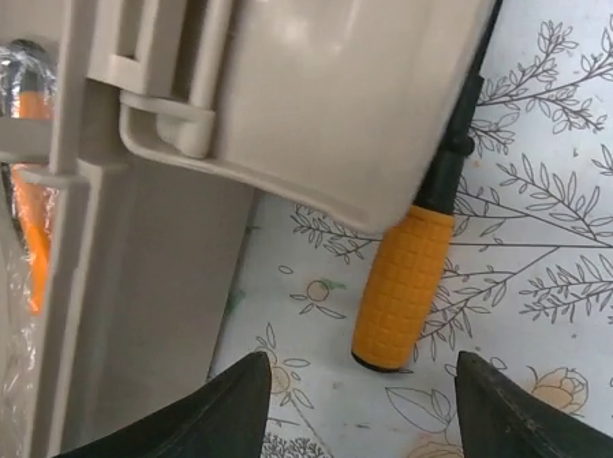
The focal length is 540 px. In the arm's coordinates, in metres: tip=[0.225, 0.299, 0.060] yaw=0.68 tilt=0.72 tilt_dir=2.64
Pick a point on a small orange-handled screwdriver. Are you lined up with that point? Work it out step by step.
Small orange-handled screwdriver: at (410, 261)
Where the gripper would land if lowered straight down: (386, 344)
Gap right in the picture ≈ 0.007 m
Gap up in the picture ≈ 0.028 m
Picture right, in the arm's axes = (cos(yaw), sin(yaw)) = (cos(0.68), sin(0.68)) = (0.778, 0.629)
Picture up, in the arm's axes = (-sin(yaw), cos(yaw)) = (-0.629, 0.778)
Move = gap right × picture right + gap up × picture up = 0.007 × (0.778, 0.629) + 0.028 × (-0.629, 0.778) = (-0.012, 0.026) m
Target = tip + move = (0.225, 0.299) + (-0.012, 0.026) = (0.213, 0.325) m
Length of the move = √((-0.012)² + 0.026²) = 0.029 m
Lined up (within 0.02 m)? 0.029 ≥ 0.02, so no
